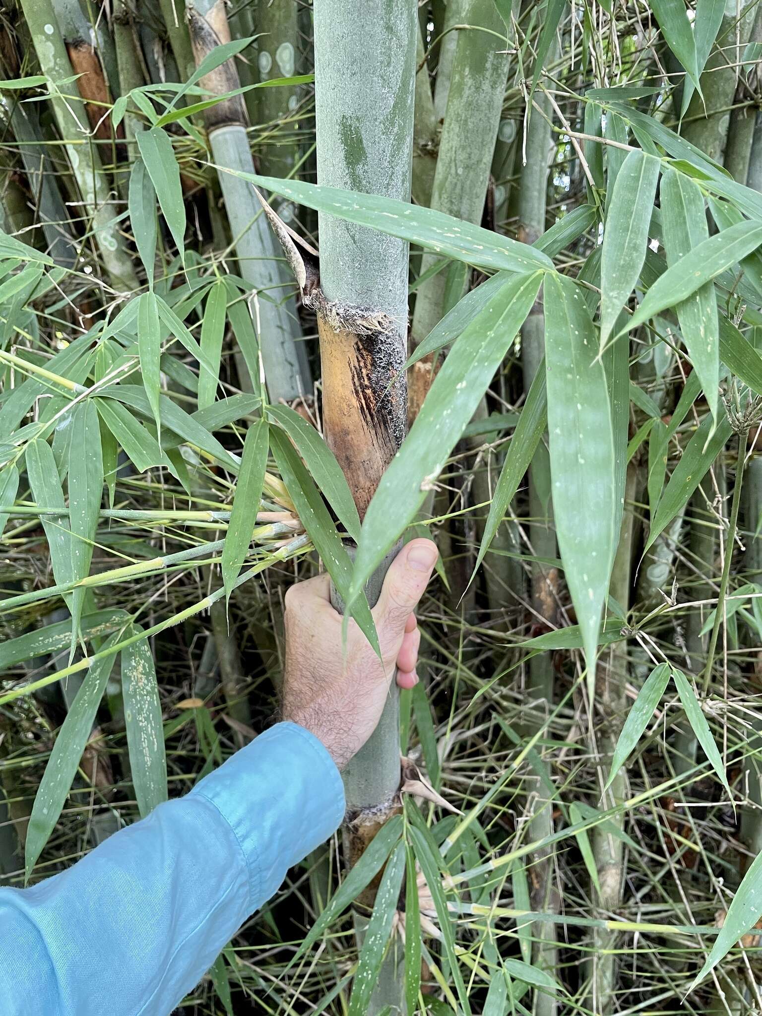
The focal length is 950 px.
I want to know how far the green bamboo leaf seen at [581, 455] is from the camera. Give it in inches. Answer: Around 21.5 inches.
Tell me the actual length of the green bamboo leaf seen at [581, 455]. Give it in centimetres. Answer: 23.0 centimetres.
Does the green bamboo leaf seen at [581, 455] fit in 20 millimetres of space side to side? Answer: Nope.
